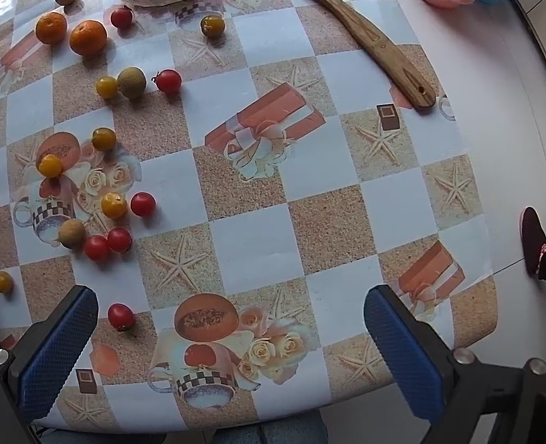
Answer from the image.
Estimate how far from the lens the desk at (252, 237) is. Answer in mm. 259 mm.
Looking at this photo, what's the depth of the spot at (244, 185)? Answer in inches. 10.3 in.
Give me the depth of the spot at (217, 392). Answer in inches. 9.6 in.
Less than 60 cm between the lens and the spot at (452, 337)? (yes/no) Yes.
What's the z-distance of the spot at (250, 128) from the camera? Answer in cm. 26.2 cm.
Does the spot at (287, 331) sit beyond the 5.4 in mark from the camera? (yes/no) Yes.
